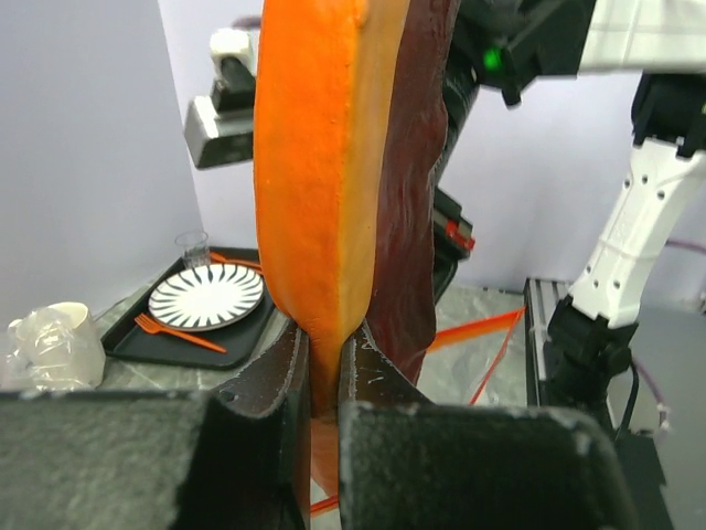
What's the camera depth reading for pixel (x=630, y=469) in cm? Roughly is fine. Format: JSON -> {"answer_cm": 48}
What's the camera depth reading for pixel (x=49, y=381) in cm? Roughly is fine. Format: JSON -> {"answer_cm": 55}
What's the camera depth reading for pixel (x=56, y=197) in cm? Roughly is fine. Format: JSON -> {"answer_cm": 66}
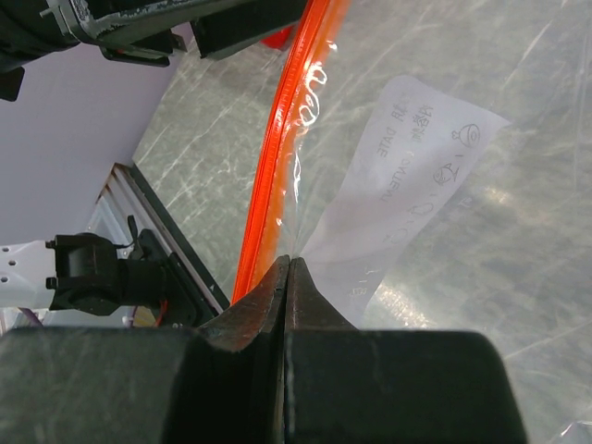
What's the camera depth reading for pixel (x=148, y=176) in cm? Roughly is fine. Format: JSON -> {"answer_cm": 62}
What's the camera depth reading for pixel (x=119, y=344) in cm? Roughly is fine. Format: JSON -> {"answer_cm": 3}
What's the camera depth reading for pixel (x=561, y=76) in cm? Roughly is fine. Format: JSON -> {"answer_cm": 27}
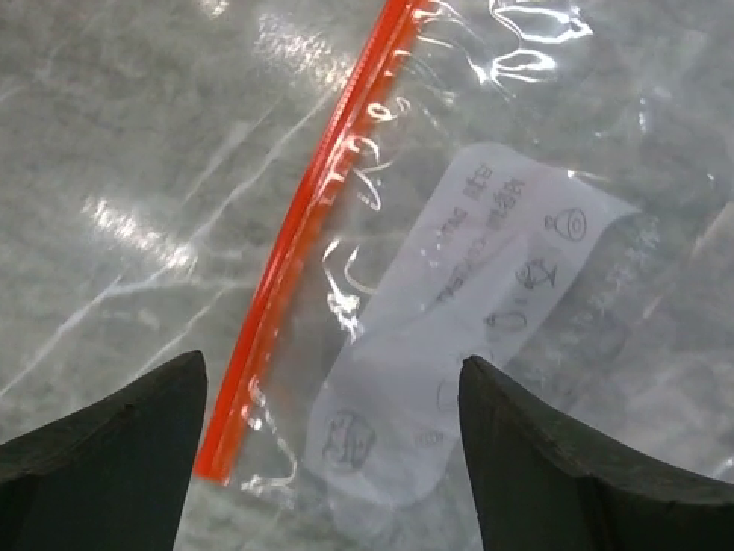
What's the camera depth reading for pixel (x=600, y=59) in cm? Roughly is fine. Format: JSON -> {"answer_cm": 19}
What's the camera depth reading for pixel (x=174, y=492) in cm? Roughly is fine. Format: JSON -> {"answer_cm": 12}
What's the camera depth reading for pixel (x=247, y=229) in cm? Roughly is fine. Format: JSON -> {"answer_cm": 20}
